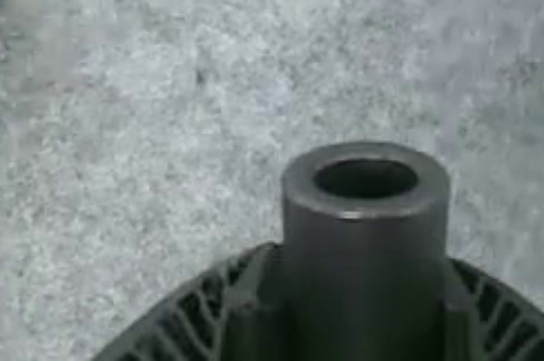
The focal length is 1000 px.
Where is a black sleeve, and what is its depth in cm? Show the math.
Pixel: (366, 295)
Edges: (292, 311), (443, 307)
Apparent size = √((443 − 292)² + (311 − 307)²) = 151 px
Actual size ≈ 1.8 cm
Distance = focal length × actual size / apparent size = 1000 × 1.8 / 151 = 11.9 cm
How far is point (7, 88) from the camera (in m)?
0.31
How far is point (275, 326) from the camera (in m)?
0.12
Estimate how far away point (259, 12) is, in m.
0.32
